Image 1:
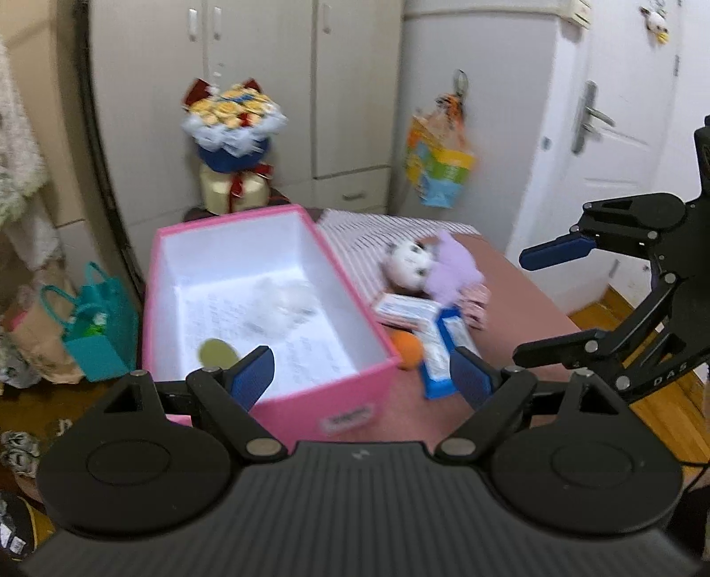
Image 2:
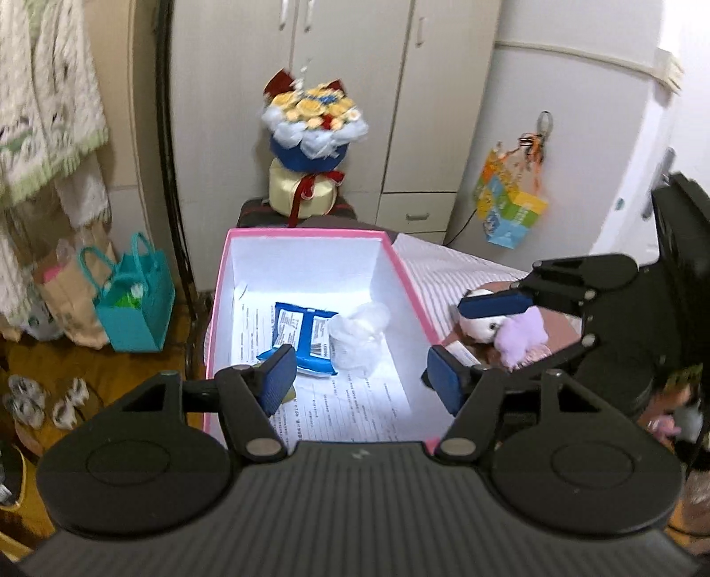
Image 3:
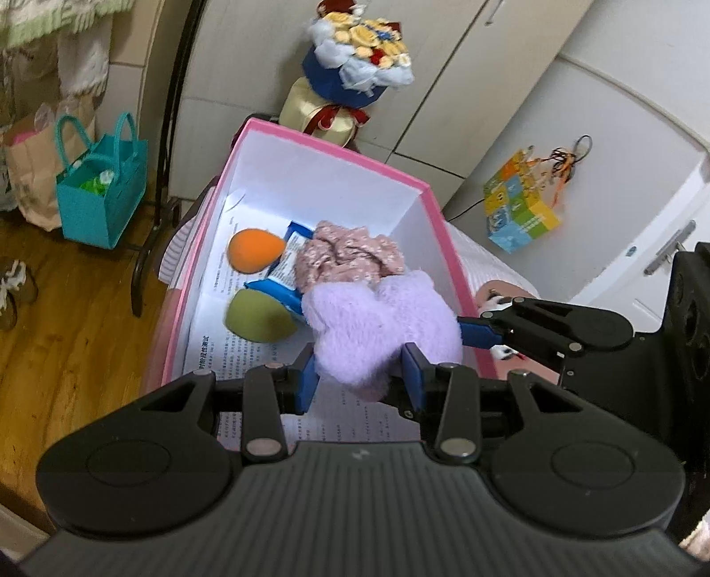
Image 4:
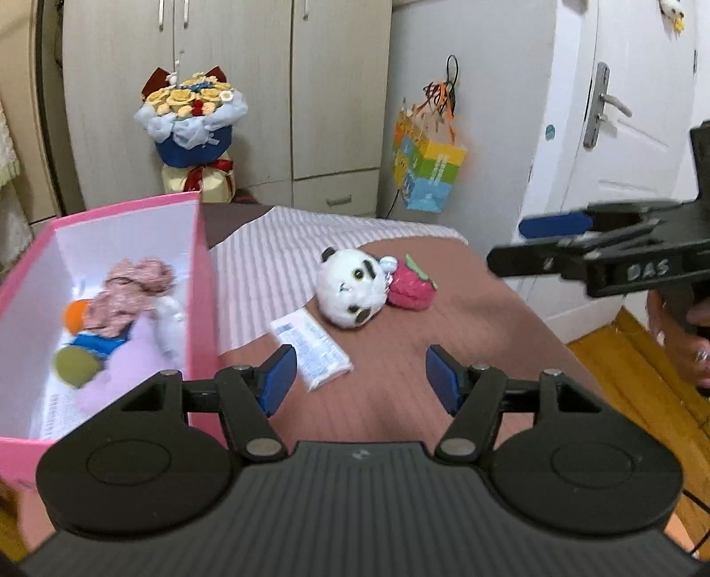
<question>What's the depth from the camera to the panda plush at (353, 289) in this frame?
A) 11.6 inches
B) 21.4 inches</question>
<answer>A</answer>
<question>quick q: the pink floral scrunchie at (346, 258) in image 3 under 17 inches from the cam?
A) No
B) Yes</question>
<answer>B</answer>
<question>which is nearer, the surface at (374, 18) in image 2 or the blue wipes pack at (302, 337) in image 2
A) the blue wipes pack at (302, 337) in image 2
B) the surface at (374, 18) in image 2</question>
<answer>A</answer>
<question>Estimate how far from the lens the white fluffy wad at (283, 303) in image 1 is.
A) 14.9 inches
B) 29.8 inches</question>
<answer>A</answer>
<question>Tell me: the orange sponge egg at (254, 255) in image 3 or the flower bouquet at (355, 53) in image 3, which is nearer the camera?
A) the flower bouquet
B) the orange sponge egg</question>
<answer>B</answer>
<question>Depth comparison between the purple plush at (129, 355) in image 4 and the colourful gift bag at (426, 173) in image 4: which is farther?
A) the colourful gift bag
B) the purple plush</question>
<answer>A</answer>
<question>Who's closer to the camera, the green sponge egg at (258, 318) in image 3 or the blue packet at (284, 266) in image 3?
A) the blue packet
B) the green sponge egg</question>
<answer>B</answer>
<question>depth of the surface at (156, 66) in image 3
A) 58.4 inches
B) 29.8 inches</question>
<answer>B</answer>
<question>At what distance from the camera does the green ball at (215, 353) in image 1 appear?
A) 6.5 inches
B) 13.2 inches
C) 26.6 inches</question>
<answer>B</answer>
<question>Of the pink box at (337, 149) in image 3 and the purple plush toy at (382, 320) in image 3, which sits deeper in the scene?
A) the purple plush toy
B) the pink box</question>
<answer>B</answer>
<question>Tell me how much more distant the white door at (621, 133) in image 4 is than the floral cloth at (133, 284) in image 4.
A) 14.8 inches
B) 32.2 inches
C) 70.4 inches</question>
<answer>A</answer>
